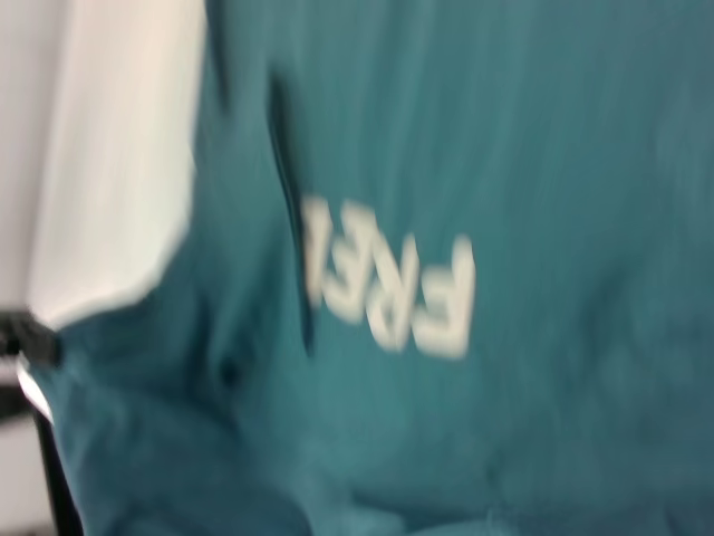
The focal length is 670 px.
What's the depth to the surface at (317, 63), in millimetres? 416 millimetres or so.
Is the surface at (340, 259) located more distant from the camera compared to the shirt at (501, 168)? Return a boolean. true
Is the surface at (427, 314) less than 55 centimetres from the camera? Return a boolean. true
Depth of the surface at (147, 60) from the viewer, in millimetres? Somewhere near 625 millimetres.
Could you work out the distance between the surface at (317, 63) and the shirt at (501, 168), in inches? I'd say 6.6 inches.
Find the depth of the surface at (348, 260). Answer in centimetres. Around 37.0 centimetres.
